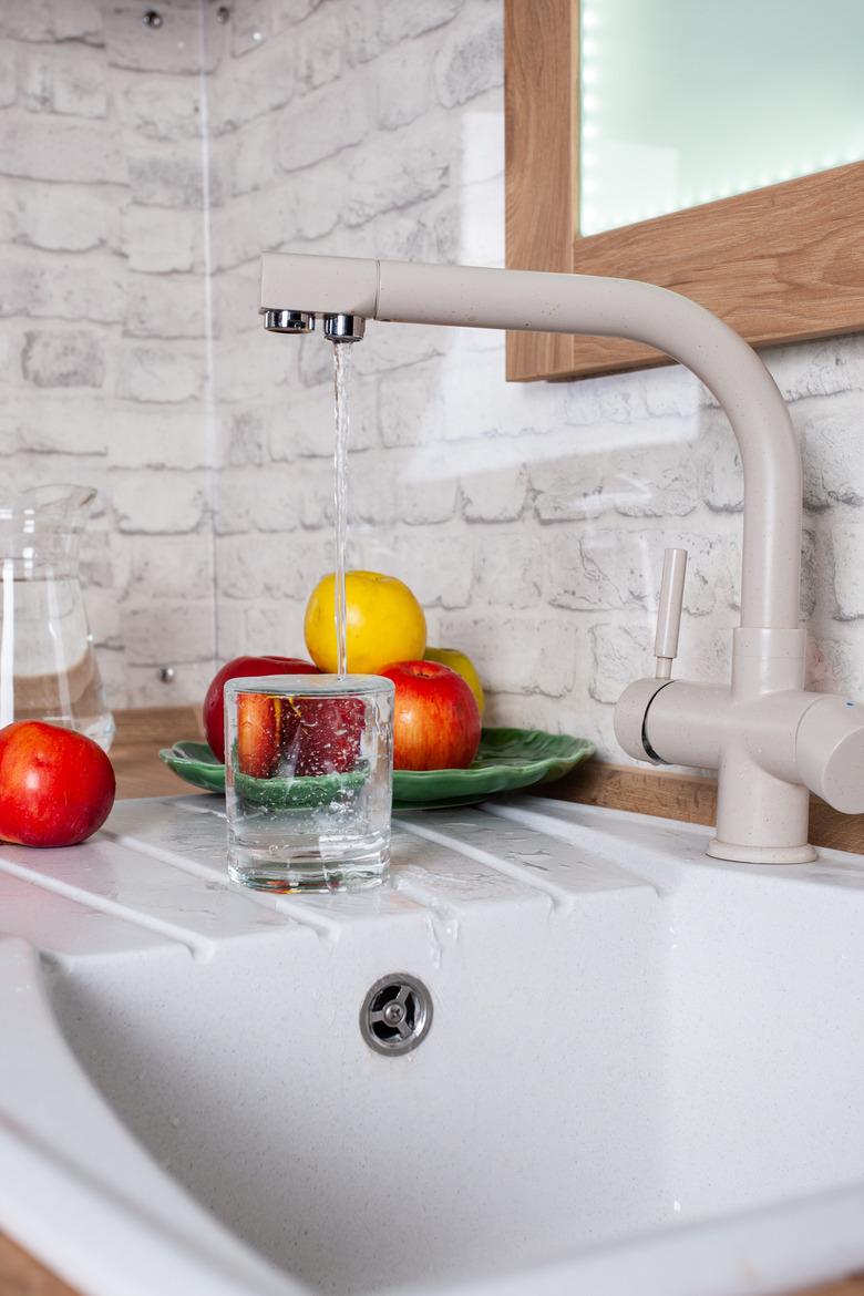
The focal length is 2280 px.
true length of the green leaf-shaped plate at x=408, y=787 = 24 cm.
the chrome drain strainer at x=396, y=1014 est. width = 4 cm.
the green leaf-shaped plate at x=408, y=787 depth estimate = 128 cm.
the clear drinking glass at x=308, y=782 → the faucet neck at x=595, y=319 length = 27 cm.
the faucet neck at x=595, y=319 depth from viewpoint = 112 cm.
